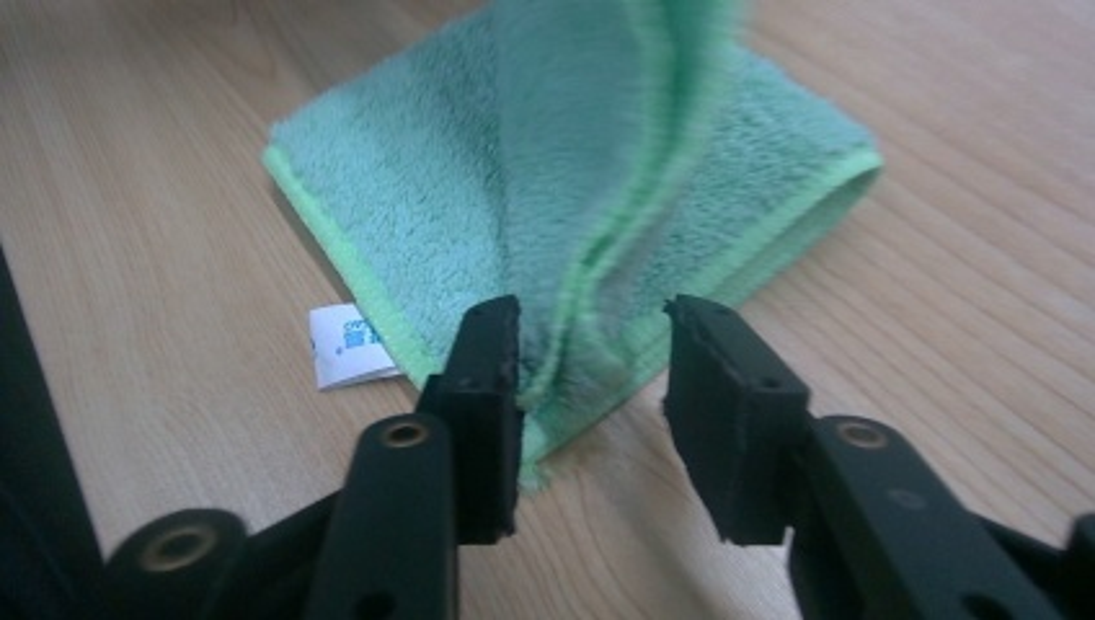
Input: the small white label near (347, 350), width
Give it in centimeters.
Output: 1.7 cm
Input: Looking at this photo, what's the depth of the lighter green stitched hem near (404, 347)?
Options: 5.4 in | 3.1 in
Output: 5.4 in
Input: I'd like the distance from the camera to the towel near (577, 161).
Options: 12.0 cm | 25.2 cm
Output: 12.0 cm
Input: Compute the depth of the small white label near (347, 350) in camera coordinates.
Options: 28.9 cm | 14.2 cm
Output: 14.2 cm
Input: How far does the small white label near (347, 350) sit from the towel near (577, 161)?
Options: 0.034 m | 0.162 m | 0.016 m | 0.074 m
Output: 0.074 m
